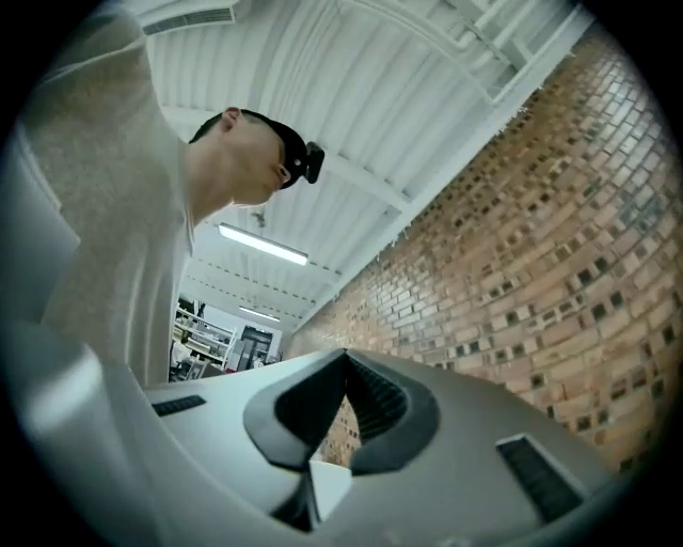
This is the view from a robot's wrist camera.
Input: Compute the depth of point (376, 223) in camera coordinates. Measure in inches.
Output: Approximately 69.7 inches.
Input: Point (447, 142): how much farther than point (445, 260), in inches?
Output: I'd say 6.7 inches.
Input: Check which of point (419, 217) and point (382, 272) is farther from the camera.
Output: That's point (382, 272).
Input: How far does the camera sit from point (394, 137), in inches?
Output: 40.7 inches.
